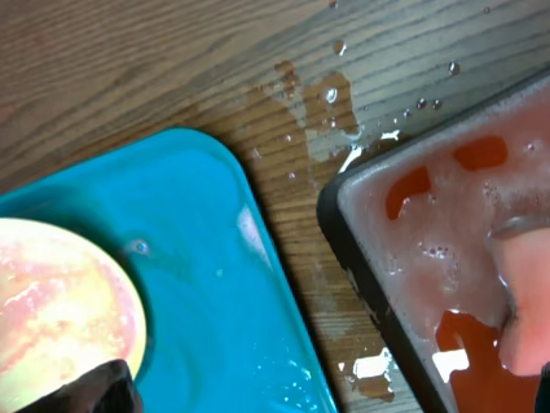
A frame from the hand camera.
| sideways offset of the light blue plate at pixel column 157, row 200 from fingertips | Left: 5.4 in. |
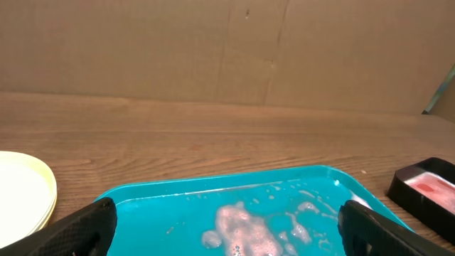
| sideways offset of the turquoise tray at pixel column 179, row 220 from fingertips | Left: 2.4 in. |
